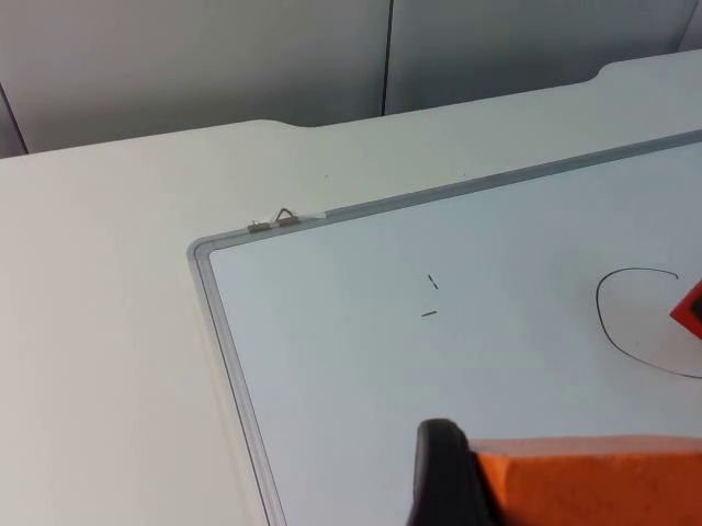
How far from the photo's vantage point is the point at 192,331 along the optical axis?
514 millimetres

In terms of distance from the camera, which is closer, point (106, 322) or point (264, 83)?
point (106, 322)

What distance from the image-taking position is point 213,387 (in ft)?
1.574

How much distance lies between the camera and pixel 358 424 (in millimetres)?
459

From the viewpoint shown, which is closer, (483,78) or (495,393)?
(495,393)

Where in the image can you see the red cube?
(691, 310)

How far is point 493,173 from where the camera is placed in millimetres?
662

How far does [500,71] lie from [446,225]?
30.9 centimetres

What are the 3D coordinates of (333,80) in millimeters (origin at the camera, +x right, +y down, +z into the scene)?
(-23, -219, 756)

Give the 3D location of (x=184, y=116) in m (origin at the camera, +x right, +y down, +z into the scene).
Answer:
(-0.186, -0.175, 0.742)

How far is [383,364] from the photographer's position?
0.493 metres

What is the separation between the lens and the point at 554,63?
0.831 meters

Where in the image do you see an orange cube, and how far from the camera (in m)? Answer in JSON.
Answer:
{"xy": [592, 482], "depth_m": 0.100}

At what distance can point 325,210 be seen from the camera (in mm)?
615

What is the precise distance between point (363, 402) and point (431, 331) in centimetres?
8.3

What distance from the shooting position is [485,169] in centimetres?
66.8

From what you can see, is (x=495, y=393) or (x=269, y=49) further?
(x=269, y=49)

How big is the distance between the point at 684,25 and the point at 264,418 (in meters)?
0.740

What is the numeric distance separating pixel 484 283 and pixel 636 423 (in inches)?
6.08
